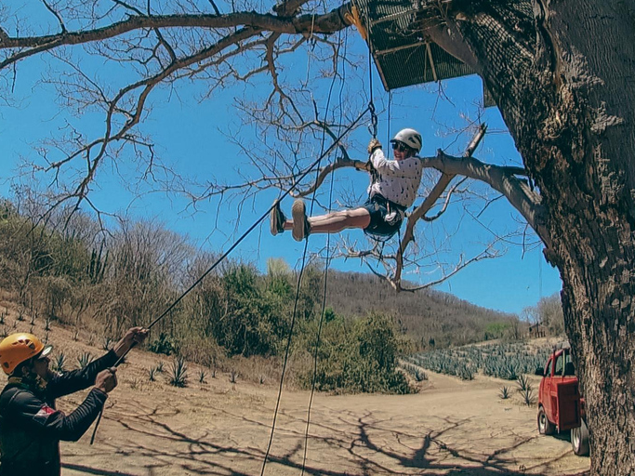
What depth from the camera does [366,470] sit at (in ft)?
22.6

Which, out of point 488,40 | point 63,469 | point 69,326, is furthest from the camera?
point 69,326

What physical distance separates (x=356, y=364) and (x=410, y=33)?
13.5 m

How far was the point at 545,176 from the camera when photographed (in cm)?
318

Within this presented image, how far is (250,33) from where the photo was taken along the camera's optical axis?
6.61 metres

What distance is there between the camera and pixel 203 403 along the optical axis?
10.9 metres

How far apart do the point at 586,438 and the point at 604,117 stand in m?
6.11

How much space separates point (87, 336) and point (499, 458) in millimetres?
12249

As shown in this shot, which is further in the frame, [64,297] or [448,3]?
[64,297]

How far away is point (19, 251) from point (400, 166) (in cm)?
1644

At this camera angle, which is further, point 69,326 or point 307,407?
point 69,326

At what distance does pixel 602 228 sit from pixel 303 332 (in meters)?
19.0

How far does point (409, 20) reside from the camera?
505 centimetres

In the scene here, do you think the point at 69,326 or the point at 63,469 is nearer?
the point at 63,469

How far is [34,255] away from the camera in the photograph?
56.0 feet

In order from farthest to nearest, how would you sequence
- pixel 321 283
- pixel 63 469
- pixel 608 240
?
pixel 321 283, pixel 63 469, pixel 608 240

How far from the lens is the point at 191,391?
11.9 meters

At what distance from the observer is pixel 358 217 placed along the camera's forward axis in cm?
462

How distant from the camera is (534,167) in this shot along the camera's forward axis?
3.26 metres

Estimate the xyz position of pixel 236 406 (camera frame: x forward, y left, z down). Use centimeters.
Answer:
(1121, 177, 370)

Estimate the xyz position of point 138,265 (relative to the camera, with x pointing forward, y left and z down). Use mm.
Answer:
(19110, 6705, 1026)

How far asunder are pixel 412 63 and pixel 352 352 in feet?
41.5

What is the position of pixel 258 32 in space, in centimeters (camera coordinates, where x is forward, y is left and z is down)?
(661, 76, -266)
